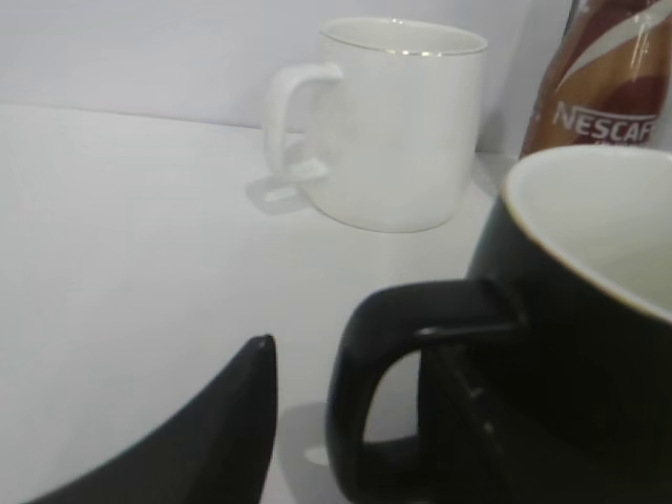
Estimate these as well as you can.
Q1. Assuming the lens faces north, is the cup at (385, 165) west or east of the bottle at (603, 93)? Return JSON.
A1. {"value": "west"}

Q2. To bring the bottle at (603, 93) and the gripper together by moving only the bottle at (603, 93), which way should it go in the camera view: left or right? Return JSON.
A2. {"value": "left"}

